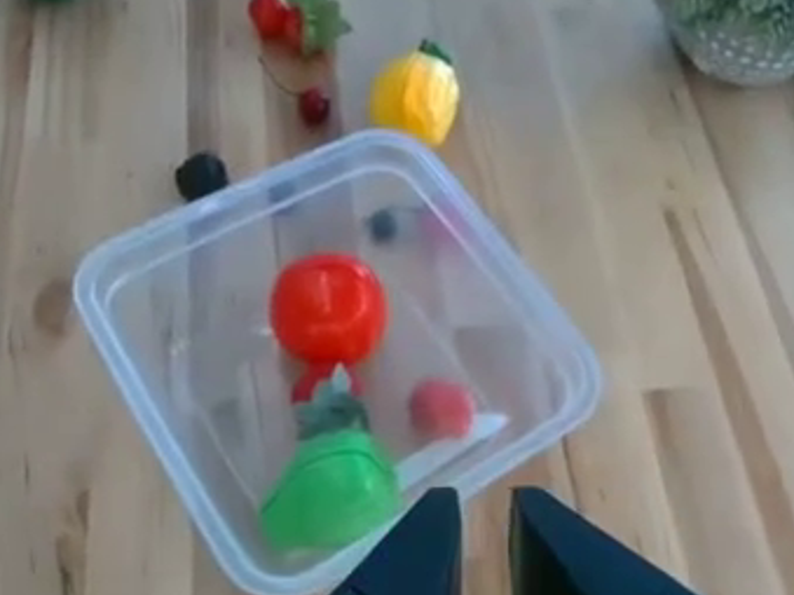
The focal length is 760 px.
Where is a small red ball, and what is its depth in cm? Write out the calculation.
Location: (439, 406)
Edges: (408, 408), (474, 408)
Span in pixels = 474 - 408 = 66 px
Physical span ≈ 3.2 cm
Distance = focal length × physical span / span in pixels = 760 × 3.2 / 66 = 36.8 cm
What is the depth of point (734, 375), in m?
0.400
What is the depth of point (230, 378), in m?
0.365
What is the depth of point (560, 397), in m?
0.383
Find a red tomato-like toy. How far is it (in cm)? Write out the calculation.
Location: (326, 305)
Edges: (273, 325), (384, 294)
Span in pixels = √((384 - 273)² + (325 - 294)²) = 115 px
Physical span ≈ 5.2 cm
Distance = focal length × physical span / span in pixels = 760 × 5.2 / 115 = 34.4 cm
